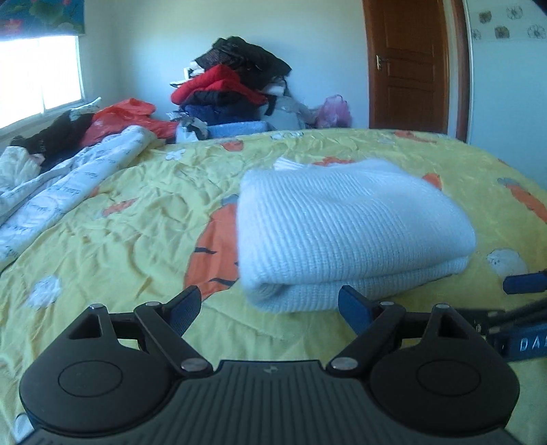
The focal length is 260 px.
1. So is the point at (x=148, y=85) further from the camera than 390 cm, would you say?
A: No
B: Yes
A: No
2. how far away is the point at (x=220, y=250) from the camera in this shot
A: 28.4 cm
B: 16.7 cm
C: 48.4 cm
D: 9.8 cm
A: 28.4 cm
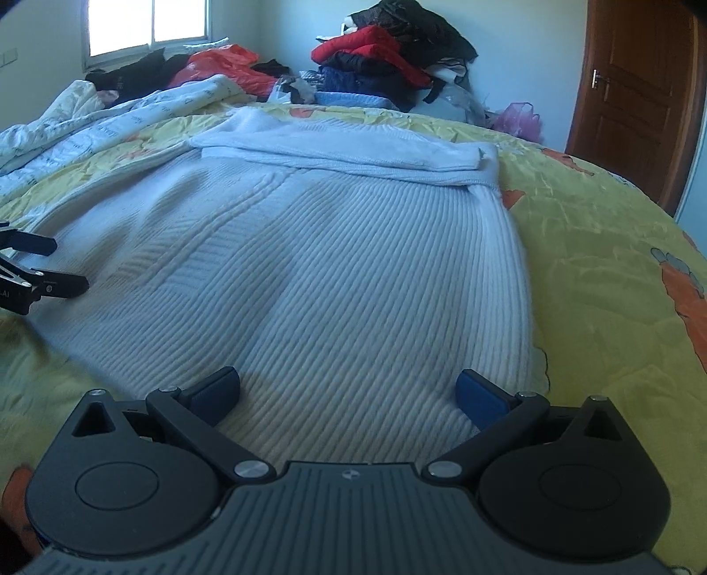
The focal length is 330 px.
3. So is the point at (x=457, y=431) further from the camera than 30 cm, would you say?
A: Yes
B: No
B: No
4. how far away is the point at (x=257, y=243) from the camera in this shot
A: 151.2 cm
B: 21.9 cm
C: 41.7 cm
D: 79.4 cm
B: 21.9 cm
